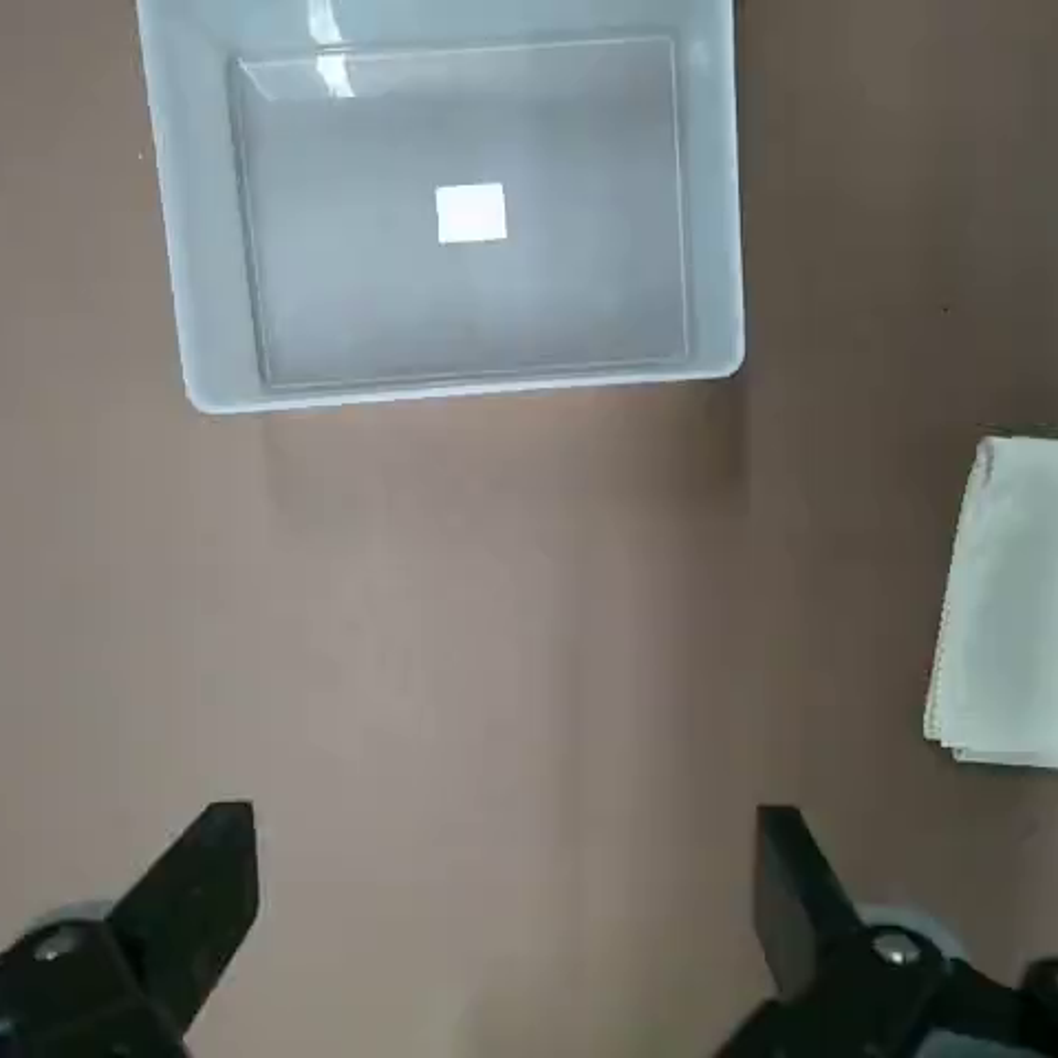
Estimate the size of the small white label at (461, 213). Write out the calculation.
Real span ≈ 4.4 cm
Opposite edges: (437, 215), (503, 211)
Apparent span = √((503 - 437)² + (215 - 211)²) = 66 px
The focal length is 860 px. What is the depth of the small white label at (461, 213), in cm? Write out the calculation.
Distance = focal length × real span / apparent span = 860 × 4.4 / 66 = 57.3 cm
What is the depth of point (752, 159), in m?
0.569
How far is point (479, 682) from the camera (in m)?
0.620
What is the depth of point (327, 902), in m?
0.644
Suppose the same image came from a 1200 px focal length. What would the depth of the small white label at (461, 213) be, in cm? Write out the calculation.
Distance = focal length × real span / apparent span = 1200 × 4.4 / 66 = 80.0 cm
